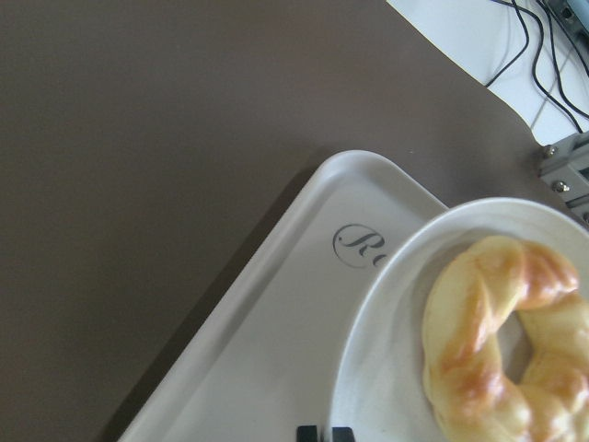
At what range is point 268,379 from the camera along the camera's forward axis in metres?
0.190

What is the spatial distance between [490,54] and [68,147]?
1.264 feet

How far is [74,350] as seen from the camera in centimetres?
16.8

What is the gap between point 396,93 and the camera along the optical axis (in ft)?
0.889

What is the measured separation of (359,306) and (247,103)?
121 millimetres

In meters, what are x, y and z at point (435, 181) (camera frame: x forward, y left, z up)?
(0.261, -0.086, 0.025)

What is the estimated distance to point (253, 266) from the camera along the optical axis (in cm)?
20.2

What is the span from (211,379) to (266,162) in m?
0.109

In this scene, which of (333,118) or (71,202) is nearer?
(71,202)

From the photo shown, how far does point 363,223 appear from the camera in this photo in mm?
231

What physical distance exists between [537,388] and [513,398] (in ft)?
0.076

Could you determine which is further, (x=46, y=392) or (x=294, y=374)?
(x=294, y=374)

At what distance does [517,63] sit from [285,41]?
289mm

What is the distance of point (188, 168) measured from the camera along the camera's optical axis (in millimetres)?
207

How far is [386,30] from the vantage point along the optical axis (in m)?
0.285

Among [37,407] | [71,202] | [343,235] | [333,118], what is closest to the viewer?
[37,407]

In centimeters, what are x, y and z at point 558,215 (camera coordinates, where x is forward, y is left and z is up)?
(21.1, -13.0, 0.4)

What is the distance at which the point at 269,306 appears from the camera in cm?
20.0

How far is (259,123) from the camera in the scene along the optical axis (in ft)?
0.751

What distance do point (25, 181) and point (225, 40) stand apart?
0.126 m

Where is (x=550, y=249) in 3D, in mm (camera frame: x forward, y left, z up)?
(203, -122, -12)

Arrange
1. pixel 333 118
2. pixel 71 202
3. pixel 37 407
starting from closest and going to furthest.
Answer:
pixel 37 407, pixel 71 202, pixel 333 118

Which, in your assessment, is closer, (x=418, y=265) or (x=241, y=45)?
(x=418, y=265)
